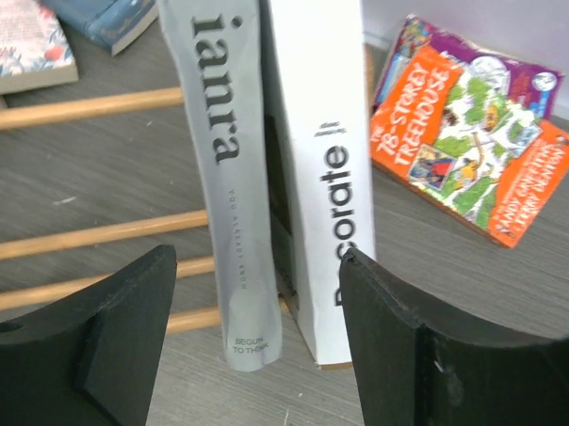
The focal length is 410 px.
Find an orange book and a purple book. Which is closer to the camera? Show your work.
Orange book: pixel (483, 157), depth ≈ 42.4 cm
Purple book: pixel (528, 82), depth ≈ 47.4 cm
Depths: 42.4 < 47.4
Closer: orange book
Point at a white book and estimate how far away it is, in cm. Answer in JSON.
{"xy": [314, 59], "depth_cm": 18.6}
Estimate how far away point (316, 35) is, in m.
0.184
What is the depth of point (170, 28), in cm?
16.9
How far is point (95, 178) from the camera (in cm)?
43.6
